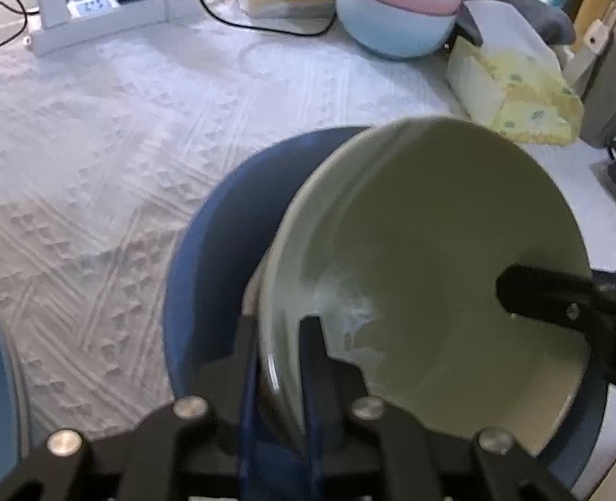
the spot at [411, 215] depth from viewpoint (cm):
14.4
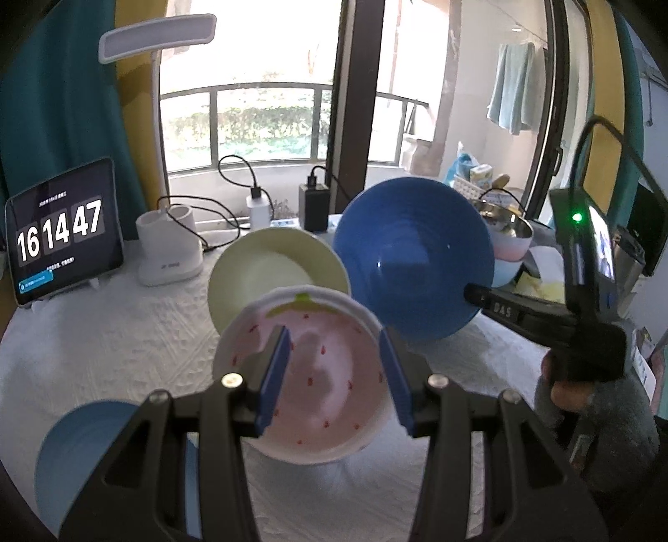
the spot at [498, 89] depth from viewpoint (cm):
118.8
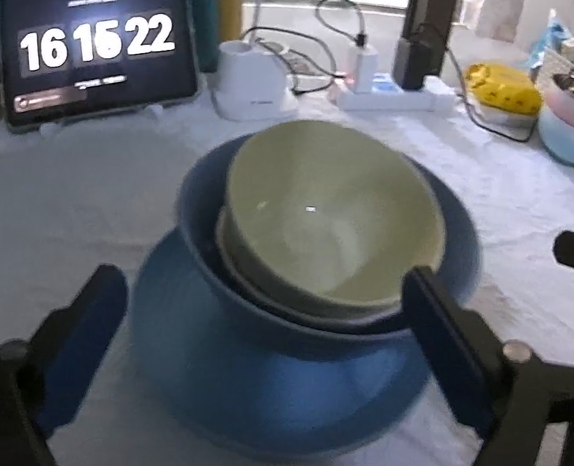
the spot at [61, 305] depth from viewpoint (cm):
24.9
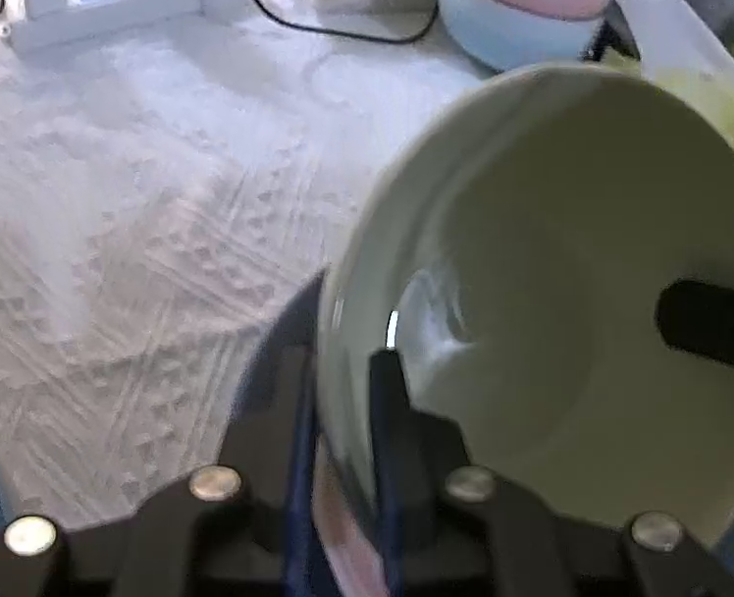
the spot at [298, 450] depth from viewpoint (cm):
9.2
